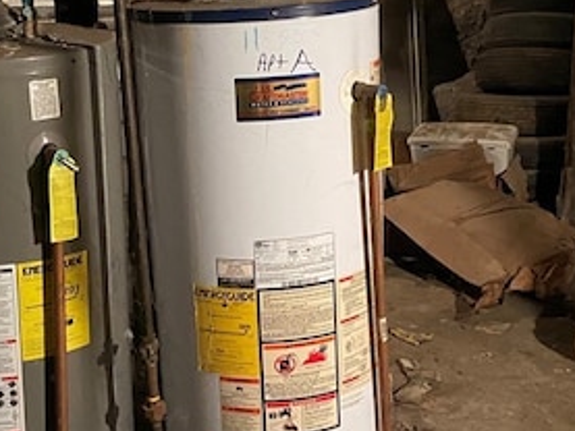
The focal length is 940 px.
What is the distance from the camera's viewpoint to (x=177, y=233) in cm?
164

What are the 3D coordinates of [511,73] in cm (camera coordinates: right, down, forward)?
(102, -65, 434)

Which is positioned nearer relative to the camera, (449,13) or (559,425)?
(559,425)

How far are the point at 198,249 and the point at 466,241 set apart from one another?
191 cm

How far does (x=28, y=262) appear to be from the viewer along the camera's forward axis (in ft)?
4.91

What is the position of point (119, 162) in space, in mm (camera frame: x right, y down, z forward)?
(-290, -91, 1603)

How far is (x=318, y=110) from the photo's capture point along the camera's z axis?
5.16 ft

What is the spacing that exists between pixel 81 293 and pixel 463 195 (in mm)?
2290

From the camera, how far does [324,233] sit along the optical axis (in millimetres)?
1636

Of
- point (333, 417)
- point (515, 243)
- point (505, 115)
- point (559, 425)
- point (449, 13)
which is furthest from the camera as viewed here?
point (449, 13)

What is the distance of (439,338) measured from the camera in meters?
3.01

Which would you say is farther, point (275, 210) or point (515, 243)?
point (515, 243)

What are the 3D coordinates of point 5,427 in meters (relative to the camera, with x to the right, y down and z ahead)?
(-0.48, 0.36, 1.56)

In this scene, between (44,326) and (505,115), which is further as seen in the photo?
(505,115)

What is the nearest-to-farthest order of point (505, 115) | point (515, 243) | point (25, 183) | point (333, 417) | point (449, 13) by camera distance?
1. point (25, 183)
2. point (333, 417)
3. point (515, 243)
4. point (505, 115)
5. point (449, 13)

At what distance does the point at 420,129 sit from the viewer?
4.08 metres

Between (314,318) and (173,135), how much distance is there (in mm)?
406

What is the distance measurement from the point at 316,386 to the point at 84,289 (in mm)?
452

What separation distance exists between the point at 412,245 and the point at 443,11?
7.65 feet

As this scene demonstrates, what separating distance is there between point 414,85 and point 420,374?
2.76 meters

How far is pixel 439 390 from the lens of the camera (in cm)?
265

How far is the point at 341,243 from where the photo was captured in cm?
167

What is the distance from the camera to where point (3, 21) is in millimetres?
1572
